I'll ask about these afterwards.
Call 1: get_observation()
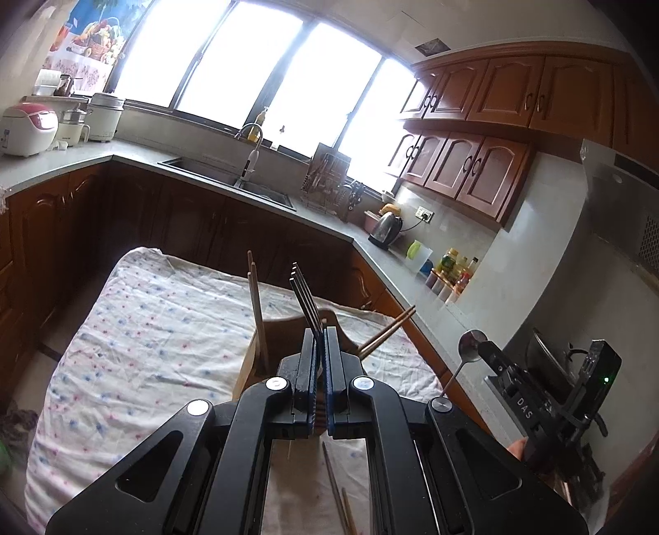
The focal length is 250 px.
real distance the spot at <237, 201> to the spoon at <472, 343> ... 117.4 cm
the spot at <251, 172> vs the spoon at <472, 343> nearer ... the spoon at <472, 343>
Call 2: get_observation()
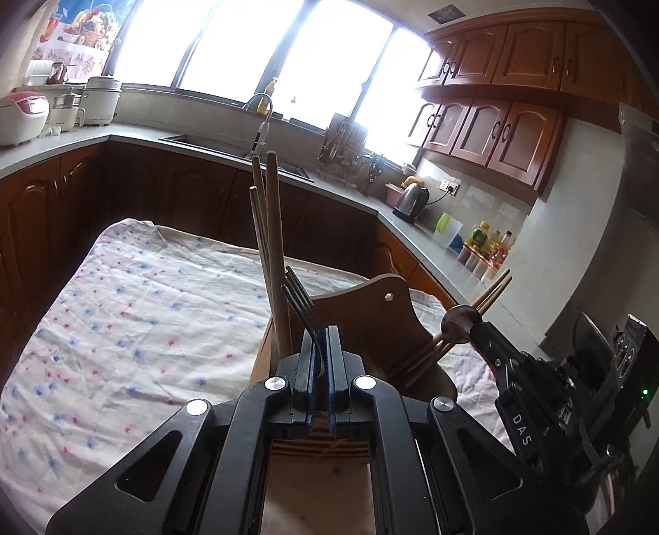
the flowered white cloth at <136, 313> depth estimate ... 25.4 cm
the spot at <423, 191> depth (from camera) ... 125.8 cm
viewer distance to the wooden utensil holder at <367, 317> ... 17.8 cm
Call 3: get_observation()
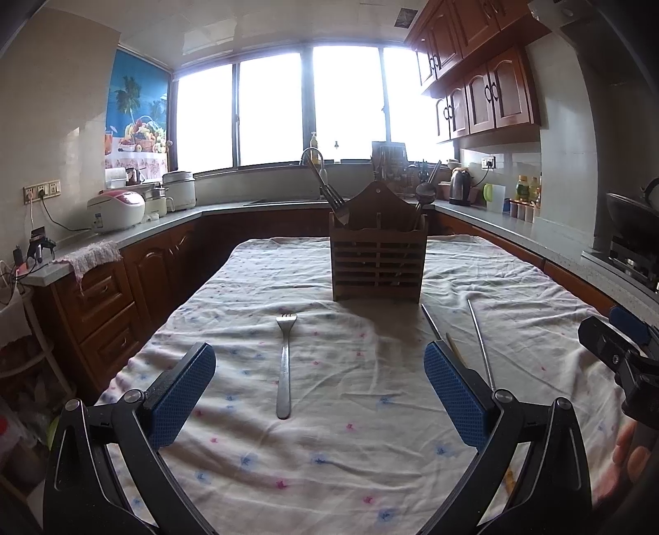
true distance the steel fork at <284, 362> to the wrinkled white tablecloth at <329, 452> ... 12.3 cm
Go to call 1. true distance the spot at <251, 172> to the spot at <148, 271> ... 121.4 cm
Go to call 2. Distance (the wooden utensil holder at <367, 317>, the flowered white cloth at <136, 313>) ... 27.1 cm
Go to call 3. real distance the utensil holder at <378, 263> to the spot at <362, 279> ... 3.5 cm
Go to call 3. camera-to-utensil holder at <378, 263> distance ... 37.3 cm
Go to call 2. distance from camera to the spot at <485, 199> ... 119.8 cm
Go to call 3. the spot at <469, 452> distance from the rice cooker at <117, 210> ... 146.4 cm
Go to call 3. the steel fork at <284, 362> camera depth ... 26.5 cm
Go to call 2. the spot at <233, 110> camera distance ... 131.1 cm
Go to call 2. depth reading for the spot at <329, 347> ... 10.4 cm
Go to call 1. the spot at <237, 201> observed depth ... 117.3 cm
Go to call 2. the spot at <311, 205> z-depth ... 117.1 cm
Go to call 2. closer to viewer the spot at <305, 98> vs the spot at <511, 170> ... the spot at <511, 170>
